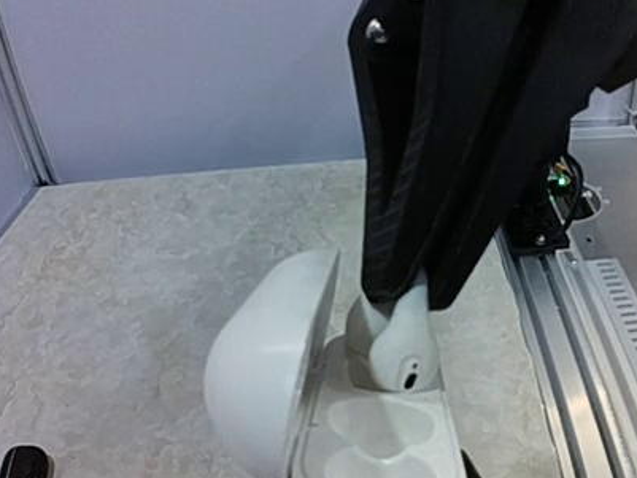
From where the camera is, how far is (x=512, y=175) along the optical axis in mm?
93

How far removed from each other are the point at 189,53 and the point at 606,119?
2.161ft

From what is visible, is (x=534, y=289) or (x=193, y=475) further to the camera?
(x=534, y=289)

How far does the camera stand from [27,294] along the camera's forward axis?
0.620m

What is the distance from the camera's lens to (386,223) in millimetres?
96

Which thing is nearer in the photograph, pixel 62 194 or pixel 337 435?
pixel 337 435

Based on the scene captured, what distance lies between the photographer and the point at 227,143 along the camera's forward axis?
83.8cm

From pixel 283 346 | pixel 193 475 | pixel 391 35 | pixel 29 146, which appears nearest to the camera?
pixel 283 346

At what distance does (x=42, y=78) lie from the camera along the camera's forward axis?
0.801 meters

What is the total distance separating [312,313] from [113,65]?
32.12 inches

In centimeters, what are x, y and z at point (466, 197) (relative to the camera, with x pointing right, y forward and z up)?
(2.7, 9.6, 0.7)

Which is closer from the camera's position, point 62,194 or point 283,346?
point 283,346

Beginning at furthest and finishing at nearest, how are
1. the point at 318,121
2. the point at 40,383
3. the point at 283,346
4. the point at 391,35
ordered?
the point at 318,121, the point at 40,383, the point at 391,35, the point at 283,346

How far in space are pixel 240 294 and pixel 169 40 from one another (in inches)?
16.29

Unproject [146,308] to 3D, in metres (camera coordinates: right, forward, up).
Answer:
(-0.189, 0.575, -0.078)

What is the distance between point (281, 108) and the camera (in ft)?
2.612

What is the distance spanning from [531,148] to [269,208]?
2.023 ft

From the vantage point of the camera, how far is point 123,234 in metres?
0.699

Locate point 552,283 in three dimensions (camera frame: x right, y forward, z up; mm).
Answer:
(239, 520, -49)

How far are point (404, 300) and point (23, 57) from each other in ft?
2.979

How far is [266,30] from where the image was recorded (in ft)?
2.385

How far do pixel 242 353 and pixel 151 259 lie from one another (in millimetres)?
608

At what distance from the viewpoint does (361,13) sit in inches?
5.03
